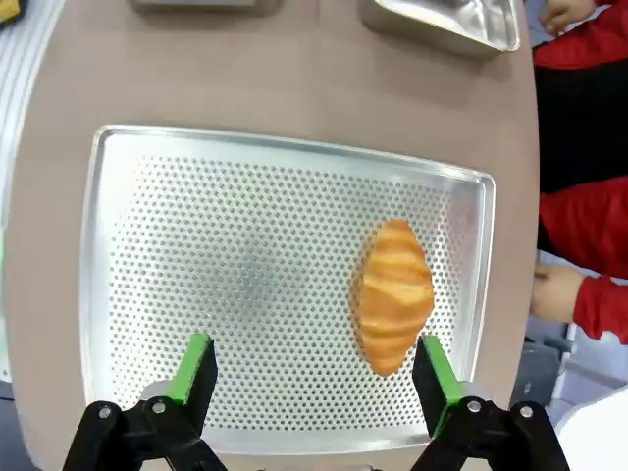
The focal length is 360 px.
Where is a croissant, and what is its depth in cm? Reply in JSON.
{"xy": [392, 294], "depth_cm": 29.0}
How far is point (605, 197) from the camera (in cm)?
37.6
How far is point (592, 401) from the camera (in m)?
0.426
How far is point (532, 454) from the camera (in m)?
0.066
